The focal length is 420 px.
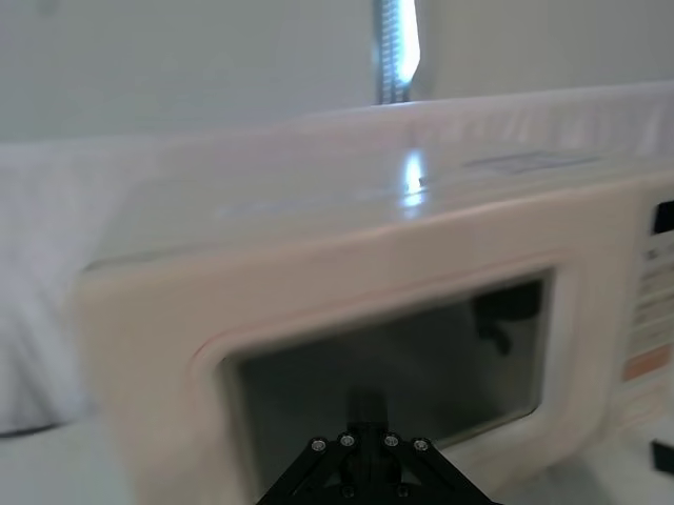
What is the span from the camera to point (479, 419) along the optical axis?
297 mm

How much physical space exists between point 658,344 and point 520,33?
75.7cm

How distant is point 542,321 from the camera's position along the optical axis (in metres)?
0.285

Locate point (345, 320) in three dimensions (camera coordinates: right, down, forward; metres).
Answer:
(0.003, 0.036, 0.225)

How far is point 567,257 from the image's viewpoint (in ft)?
0.864

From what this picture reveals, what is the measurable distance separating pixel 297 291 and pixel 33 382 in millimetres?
483

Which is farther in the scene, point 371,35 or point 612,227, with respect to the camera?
point 371,35

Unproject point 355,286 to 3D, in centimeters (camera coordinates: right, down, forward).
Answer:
(0.8, 1.8, 21.9)

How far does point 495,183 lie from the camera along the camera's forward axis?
29.0 cm

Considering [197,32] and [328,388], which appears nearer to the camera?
[328,388]

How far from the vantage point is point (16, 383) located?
1.641ft

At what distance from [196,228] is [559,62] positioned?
98.9cm

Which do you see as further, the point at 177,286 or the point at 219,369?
the point at 219,369

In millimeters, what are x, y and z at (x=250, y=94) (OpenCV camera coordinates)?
(-156, -274, 717)

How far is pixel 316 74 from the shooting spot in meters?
0.749

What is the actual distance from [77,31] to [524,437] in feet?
2.484

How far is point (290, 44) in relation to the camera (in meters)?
0.719

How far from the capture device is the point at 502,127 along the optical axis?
64.9cm

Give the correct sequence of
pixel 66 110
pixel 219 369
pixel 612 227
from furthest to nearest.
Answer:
pixel 66 110 → pixel 612 227 → pixel 219 369

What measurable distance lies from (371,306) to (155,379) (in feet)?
0.371

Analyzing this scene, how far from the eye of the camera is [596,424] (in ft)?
1.110

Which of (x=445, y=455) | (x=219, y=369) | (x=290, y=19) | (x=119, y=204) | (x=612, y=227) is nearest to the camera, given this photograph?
(x=219, y=369)

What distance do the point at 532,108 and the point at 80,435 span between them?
0.760 m
